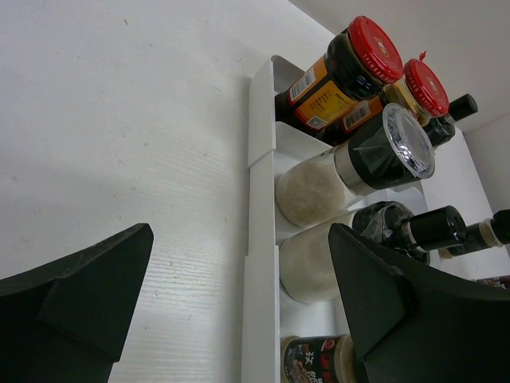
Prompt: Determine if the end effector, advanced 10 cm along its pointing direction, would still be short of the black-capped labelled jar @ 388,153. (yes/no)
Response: No.

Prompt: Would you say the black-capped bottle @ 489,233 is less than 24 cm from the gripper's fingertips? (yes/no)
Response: No.

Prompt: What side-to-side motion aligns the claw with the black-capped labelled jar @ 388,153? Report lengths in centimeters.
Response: Right: 10 cm.

